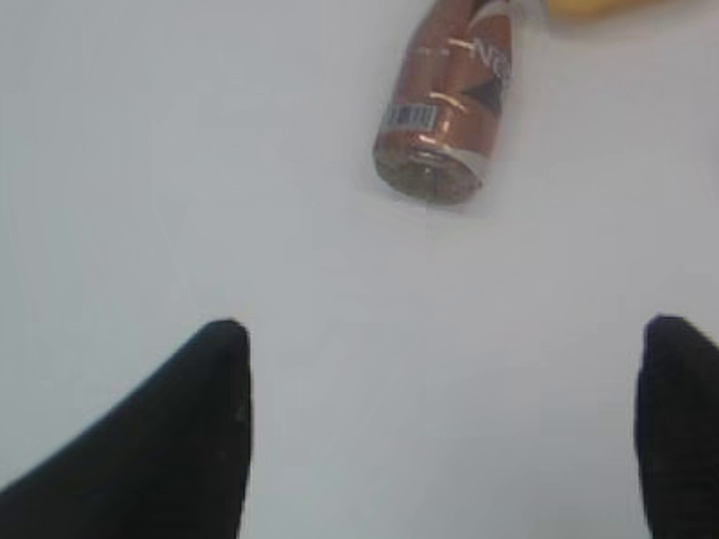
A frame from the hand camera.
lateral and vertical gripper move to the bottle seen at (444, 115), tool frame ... 0.3 cm to the right and 6.1 cm down.
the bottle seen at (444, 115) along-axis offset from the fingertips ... 29.3 cm.
